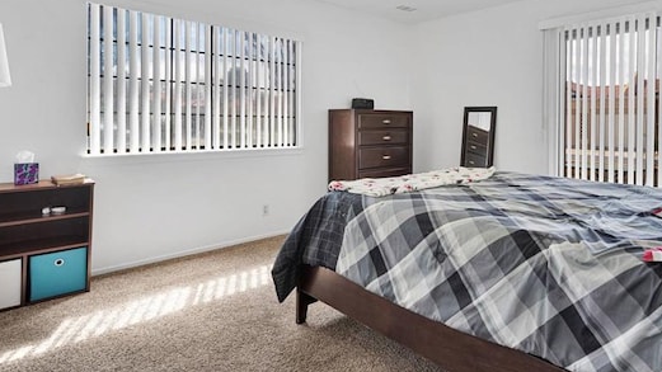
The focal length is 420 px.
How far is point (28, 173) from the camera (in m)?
2.629
